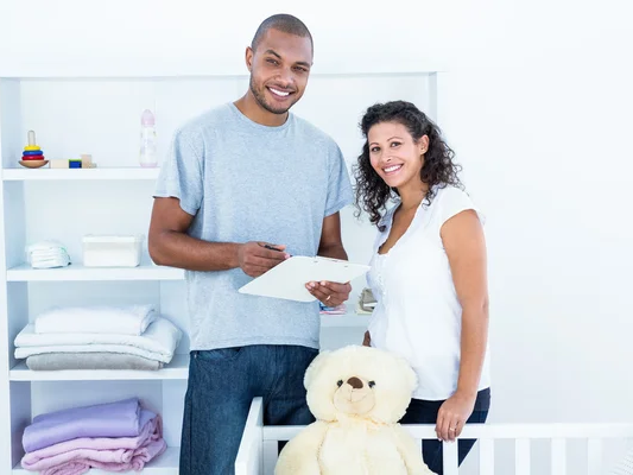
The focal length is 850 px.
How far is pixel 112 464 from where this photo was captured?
8.14 ft

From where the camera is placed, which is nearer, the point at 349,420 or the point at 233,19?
the point at 349,420

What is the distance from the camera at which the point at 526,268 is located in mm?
2702

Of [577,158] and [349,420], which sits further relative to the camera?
[577,158]

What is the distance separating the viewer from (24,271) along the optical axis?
2.44 metres

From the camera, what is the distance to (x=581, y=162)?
8.80 feet

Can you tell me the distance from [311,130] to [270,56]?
195 mm

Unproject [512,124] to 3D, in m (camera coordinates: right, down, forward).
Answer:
(0.61, -0.35, 2.67)

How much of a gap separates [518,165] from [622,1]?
0.60 m

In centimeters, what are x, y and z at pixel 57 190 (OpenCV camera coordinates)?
(-80, -15, 264)

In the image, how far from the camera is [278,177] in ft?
5.93

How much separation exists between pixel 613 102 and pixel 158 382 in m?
1.68

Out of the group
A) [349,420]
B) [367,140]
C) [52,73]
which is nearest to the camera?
[349,420]

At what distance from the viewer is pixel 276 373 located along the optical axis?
1.77 metres

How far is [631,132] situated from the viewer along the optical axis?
268 cm

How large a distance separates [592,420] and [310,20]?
1555mm

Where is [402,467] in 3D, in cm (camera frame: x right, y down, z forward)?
(15, 41, 152)

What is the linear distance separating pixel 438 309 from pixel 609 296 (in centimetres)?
127

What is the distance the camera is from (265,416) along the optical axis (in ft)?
5.90

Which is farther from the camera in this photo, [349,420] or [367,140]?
[367,140]

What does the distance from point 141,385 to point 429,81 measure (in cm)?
130

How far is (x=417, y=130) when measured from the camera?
1768 mm

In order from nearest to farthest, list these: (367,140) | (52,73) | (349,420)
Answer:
(349,420) → (367,140) → (52,73)
